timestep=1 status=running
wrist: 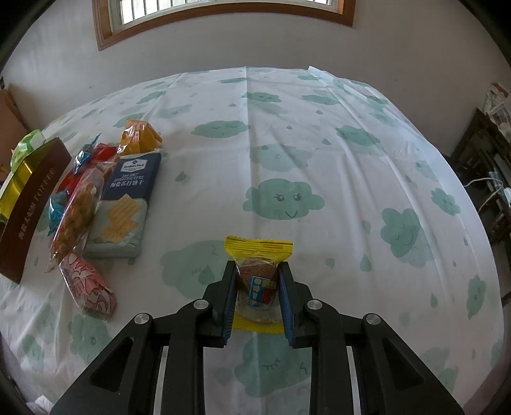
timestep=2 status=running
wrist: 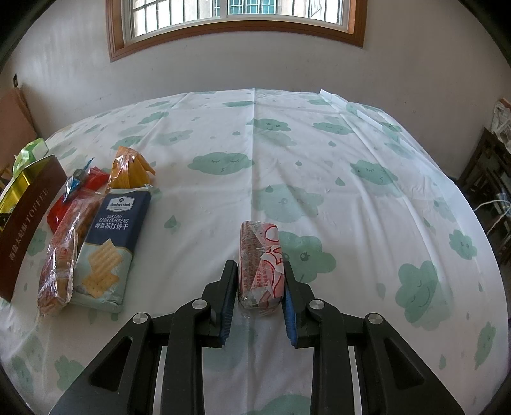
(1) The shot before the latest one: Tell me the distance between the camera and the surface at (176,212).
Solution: ~157 mm
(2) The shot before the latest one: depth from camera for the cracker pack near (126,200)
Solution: ~143 mm
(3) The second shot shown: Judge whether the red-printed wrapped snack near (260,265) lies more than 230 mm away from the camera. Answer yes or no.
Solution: no
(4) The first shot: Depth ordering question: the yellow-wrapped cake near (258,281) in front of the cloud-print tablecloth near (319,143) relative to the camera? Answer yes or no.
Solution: yes
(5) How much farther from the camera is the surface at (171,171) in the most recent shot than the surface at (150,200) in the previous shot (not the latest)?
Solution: 39 mm
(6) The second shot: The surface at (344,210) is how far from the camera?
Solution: ~167 mm
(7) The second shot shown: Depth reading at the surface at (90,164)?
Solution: ~228 mm
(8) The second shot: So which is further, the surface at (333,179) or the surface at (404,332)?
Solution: the surface at (333,179)
